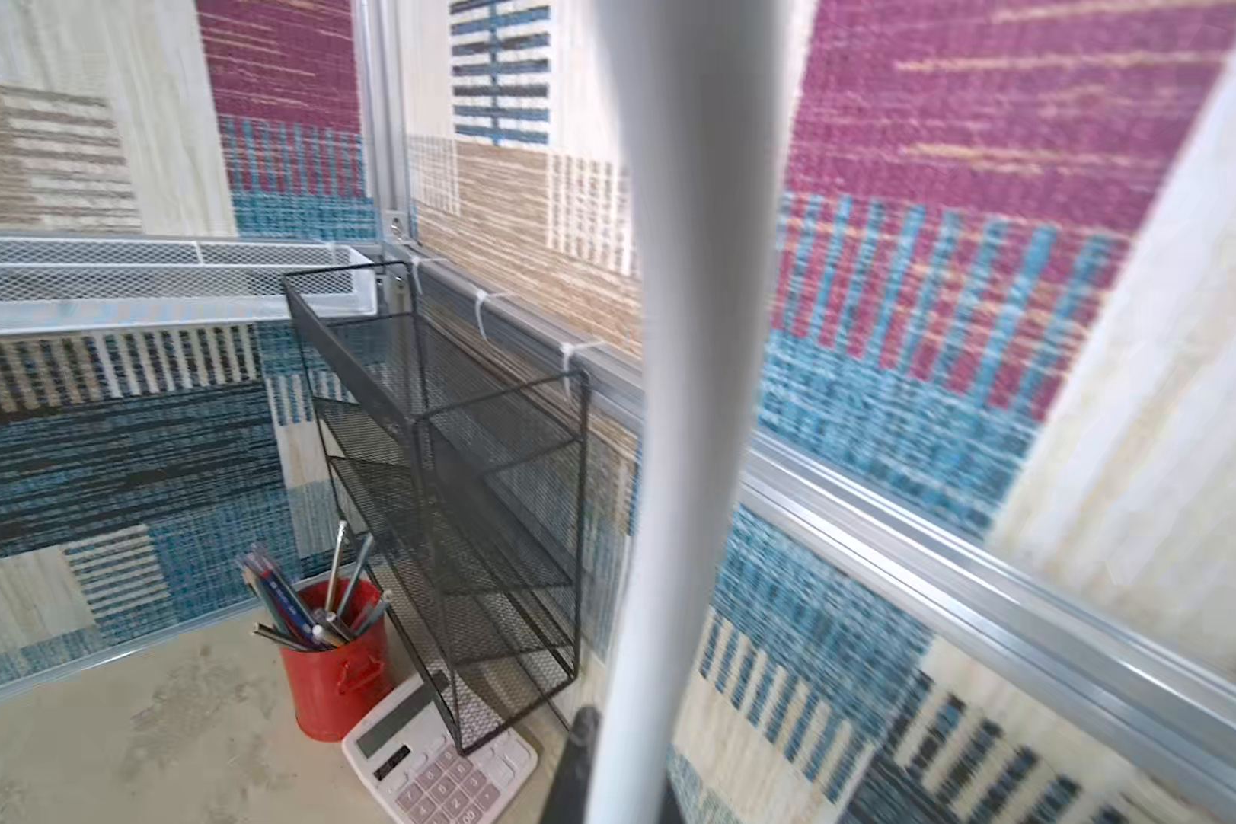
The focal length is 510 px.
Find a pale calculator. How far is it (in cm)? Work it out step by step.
Location: (447, 794)
Edges: (379, 703), (495, 819)
Size in pixels = sqrt((495 - 379)**2 + (819 - 703)**2) = 164 px
Actual size ~ 14.9 cm
Distance from the camera = focal length * actual size / size in pixels = 510 * 14.9 / 164 = 46.3 cm
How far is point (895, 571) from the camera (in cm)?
22.1
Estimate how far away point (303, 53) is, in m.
0.51
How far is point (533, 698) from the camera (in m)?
0.49
